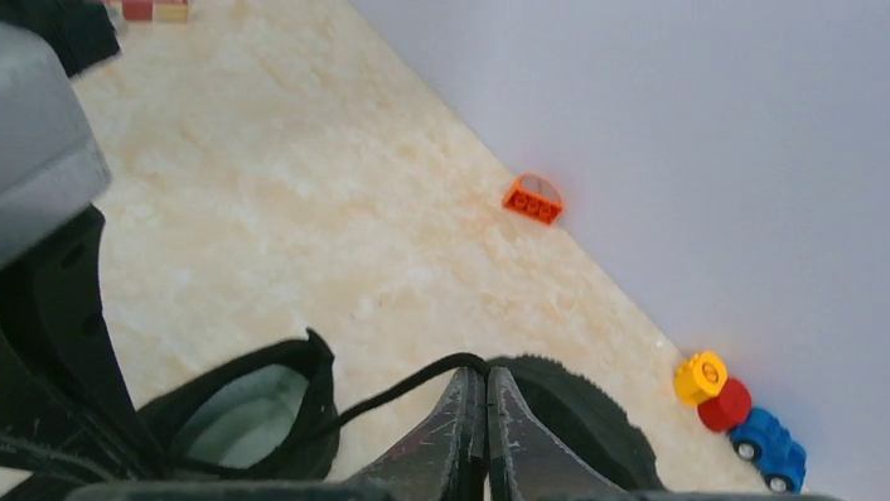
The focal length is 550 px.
Moving sideways at a steady speed, the smooth pale insole at (237, 428) would exit the picture slowest by heading which way, right or left?
=> right
Pulling the smooth pale insole at (237, 428) toward the side edge of the photo it's farthest from: right or left?
=> right
